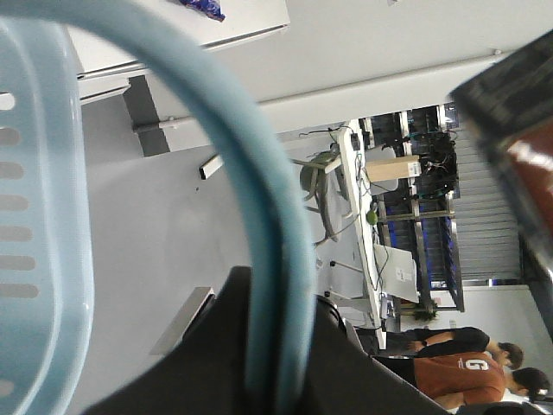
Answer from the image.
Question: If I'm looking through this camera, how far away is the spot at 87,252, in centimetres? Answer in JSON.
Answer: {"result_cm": 24.1}

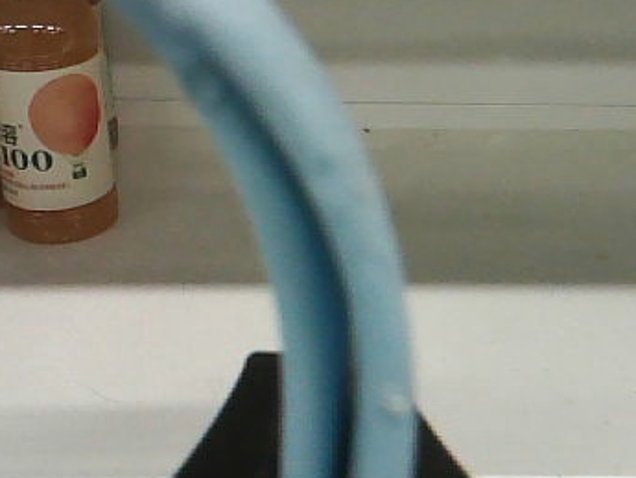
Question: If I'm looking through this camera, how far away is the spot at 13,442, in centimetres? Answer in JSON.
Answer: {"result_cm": 36.3}

